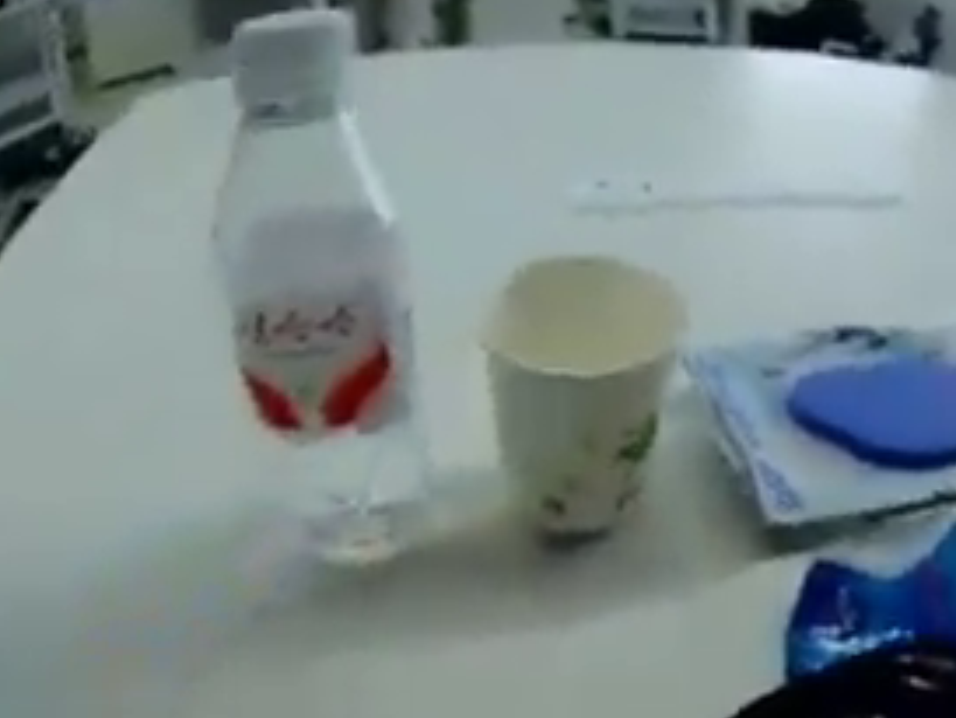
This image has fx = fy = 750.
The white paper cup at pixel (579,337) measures 5.4 centimetres across.
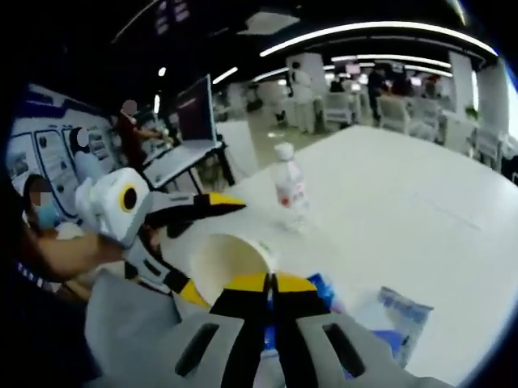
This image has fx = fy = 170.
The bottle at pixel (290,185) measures 5.2 centimetres across.
